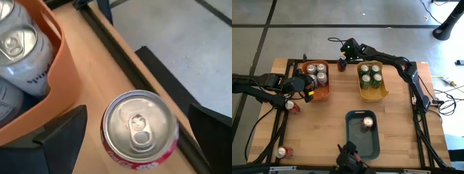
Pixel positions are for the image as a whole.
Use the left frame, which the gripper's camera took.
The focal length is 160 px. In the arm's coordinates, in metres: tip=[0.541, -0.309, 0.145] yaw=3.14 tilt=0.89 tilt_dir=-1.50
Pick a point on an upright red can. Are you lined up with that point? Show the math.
Upright red can: pixel (140, 130)
Spot straight below the gripper: (139, 120)
Offset right in the picture ~ 0.000 m
Offset up in the picture ~ -0.008 m
Picture right, in the arm's axes = (cos(yaw), sin(yaw)) = (cos(3.14), sin(3.14)) = (-1.000, 0.002)
Picture up, in the arm's axes = (-sin(yaw), cos(yaw)) = (-0.002, -1.000)
Move = offset right * picture right + offset up * picture up = 0.000 * (-1.000, 0.002) + (-0.008) * (-0.002, -1.000) = (0.000, 0.008) m
New position = tip + move = (0.541, -0.309) + (0.000, 0.008) = (0.541, -0.301) m
Length of the move = sqrt(0.000**2 + 0.008**2) = 0.008 m
Lined up (within 0.02 m)? 0.008 < 0.02, so yes
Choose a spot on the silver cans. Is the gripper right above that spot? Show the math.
Silver cans: pixel (15, 53)
Spot straight below the gripper: (139, 120)
Offset right in the picture ~ -0.122 m
Offset up in the picture ~ 0.070 m
Picture right, in the arm's axes = (cos(yaw), sin(yaw)) = (cos(3.14), sin(3.14)) = (-1.000, 0.002)
Picture up, in the arm's axes = (-sin(yaw), cos(yaw)) = (-0.002, -1.000)
Move = offset right * picture right + offset up * picture up = -0.122 * (-1.000, 0.002) + 0.070 * (-0.002, -1.000) = (0.122, -0.070) m
New position = tip + move = (0.541, -0.309) + (0.122, -0.070) = (0.663, -0.379) m
Length of the move = sqrt(0.122**2 + (-0.070)**2) = 0.141 m
Lined up (within 0.02 m)? 0.141 >= 0.02, so no
